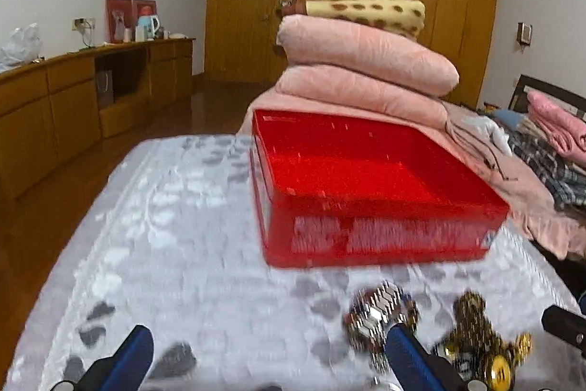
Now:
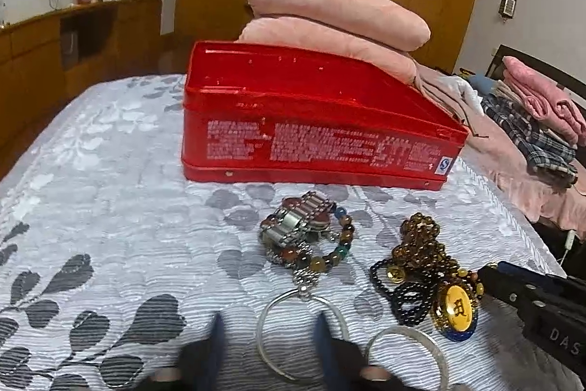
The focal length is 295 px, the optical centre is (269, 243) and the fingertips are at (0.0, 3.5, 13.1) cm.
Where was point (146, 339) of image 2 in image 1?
out of view
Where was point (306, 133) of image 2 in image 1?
[378, 227]
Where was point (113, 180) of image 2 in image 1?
[196, 263]
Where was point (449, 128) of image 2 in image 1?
[495, 207]
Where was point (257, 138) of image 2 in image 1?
[337, 232]
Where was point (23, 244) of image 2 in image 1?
[112, 326]
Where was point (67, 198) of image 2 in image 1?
[150, 280]
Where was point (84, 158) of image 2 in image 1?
[159, 234]
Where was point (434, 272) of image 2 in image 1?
[481, 345]
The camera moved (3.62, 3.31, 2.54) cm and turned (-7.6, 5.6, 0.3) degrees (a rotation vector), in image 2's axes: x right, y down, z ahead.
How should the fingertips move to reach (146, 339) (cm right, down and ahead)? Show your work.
Match in image 1: out of view, so can't triangulate
Depth ~ 11.8 cm
Right of the camera ~ -5.5 cm
Down from the camera ~ 4.3 cm
Offset = (right, down, depth) - fingertips = (-5.5, 4.3, 11.8) - (0.0, 3.5, 13.1) = (-5.5, 0.8, -1.3) cm
Is that point where the fingertips would close? no
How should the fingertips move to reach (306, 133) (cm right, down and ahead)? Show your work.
Match in image 1: (378, 227)
Lens distortion: too large to triangulate
Depth ~ 18.6 cm
Right of the camera ~ 2.4 cm
Down from the camera ~ -7.3 cm
Offset = (right, down, depth) - fingertips = (2.4, -7.3, 18.6) - (0.0, 3.5, 13.1) = (2.4, -10.8, 5.5) cm
Is that point where the fingertips would close? no
